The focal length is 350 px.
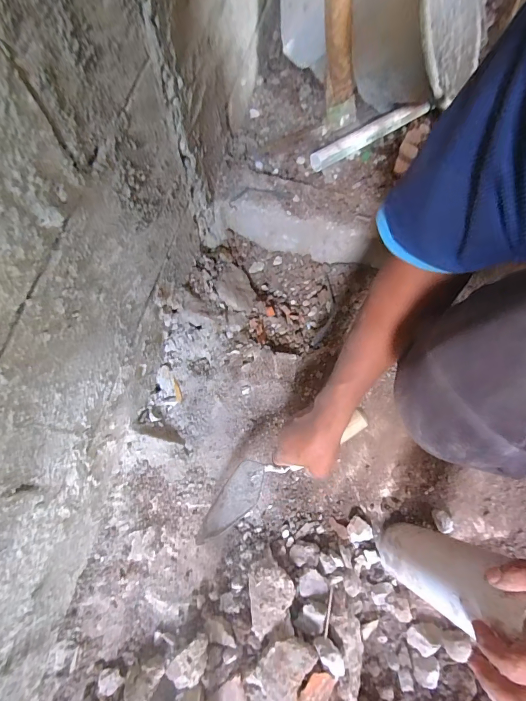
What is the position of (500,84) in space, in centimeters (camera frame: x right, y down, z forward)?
(12.7, -14.1, 19.8)

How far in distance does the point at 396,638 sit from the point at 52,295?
651 mm

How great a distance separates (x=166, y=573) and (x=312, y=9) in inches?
38.20

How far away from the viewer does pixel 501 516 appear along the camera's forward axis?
568mm

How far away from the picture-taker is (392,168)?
0.671 m

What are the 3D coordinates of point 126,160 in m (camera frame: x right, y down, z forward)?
(-0.143, -0.198, 0.381)

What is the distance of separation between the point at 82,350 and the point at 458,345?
14.39 inches

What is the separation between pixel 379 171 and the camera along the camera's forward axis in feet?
2.205

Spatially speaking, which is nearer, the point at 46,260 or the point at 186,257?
the point at 46,260

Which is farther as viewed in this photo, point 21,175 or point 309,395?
point 309,395

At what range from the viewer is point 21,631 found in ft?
1.284

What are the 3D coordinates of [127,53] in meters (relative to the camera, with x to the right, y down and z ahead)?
(-0.126, -0.275, 0.343)

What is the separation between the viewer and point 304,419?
18.47 inches

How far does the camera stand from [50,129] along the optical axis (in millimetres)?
281

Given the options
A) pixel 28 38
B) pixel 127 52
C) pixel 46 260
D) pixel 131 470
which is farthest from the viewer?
pixel 131 470

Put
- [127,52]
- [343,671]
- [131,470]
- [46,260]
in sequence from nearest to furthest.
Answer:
[46,260]
[127,52]
[343,671]
[131,470]

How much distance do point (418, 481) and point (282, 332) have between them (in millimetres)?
351

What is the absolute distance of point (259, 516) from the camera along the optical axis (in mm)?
571

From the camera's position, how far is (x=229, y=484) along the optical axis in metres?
0.524

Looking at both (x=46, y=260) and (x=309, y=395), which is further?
(x=309, y=395)

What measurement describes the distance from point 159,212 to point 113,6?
0.647 ft

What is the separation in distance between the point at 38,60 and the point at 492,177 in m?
0.318

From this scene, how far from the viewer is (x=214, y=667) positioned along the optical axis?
47.4cm
